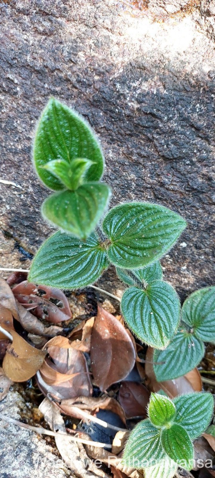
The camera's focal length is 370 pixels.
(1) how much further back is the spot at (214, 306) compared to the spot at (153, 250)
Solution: 70 millimetres.
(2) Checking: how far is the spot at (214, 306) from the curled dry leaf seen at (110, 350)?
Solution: 67 millimetres.
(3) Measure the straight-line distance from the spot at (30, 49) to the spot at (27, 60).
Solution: 5 millimetres.
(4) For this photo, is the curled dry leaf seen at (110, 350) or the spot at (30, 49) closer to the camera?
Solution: The spot at (30, 49).
